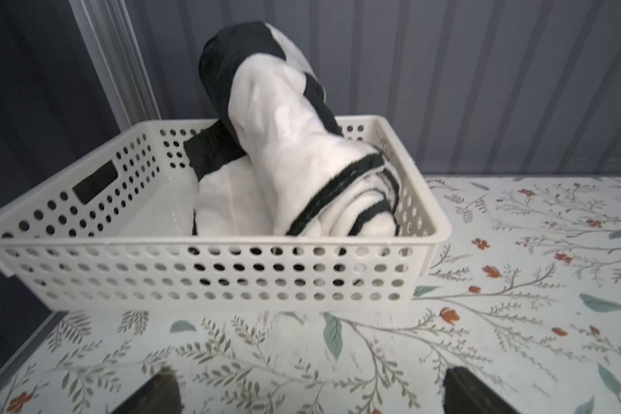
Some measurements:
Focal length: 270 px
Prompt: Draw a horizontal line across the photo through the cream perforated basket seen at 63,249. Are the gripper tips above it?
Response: No.

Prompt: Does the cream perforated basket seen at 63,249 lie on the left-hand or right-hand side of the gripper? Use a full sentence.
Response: The cream perforated basket seen at 63,249 lies to the gripper's left.

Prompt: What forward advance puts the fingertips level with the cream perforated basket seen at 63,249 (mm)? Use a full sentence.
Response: Along the tool axis, the cream perforated basket seen at 63,249 sits beyond the tool tip by 101 millimeters.

